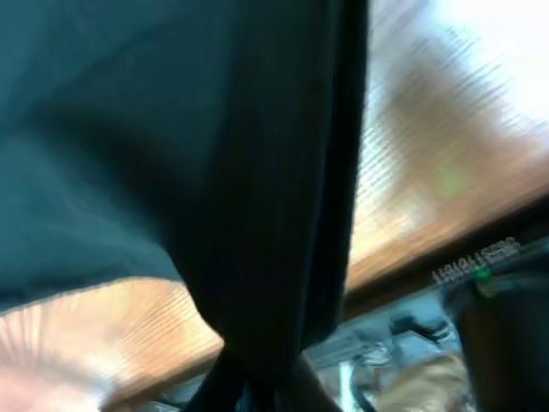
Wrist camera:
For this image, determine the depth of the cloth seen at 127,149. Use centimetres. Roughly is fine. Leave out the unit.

19

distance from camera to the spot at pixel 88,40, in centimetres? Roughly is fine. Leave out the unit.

15

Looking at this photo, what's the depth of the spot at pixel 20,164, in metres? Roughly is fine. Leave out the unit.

0.20

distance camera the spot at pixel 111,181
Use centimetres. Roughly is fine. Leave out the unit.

20

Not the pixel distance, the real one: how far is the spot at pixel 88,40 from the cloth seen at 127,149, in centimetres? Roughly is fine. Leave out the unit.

5

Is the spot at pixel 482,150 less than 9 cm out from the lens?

No.

